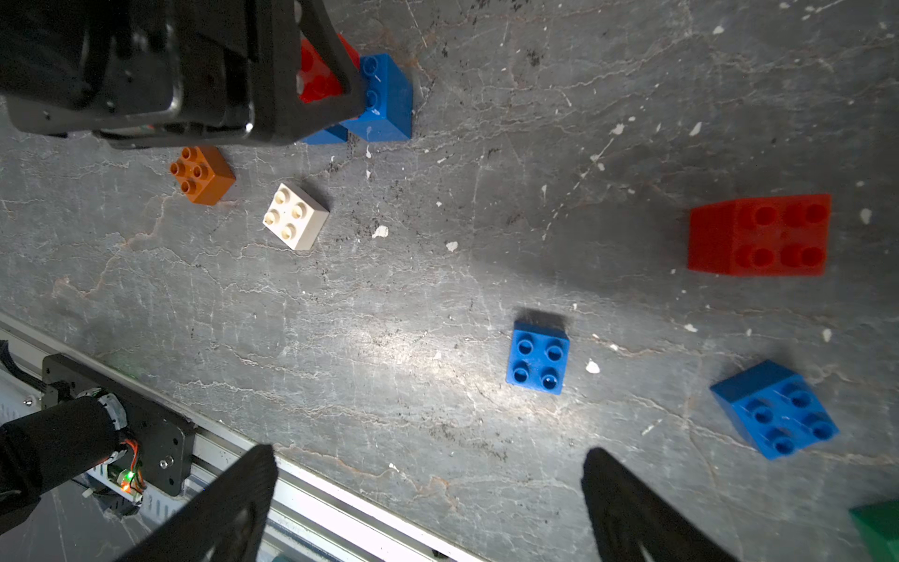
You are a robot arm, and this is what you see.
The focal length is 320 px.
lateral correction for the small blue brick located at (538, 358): right
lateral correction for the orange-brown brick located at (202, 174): left
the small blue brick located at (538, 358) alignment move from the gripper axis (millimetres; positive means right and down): [59, 31]
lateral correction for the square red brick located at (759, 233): right
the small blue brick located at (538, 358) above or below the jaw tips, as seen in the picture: above
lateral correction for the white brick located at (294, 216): left
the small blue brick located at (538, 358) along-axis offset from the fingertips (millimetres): 83
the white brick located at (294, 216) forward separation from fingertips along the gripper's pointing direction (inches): 5.8
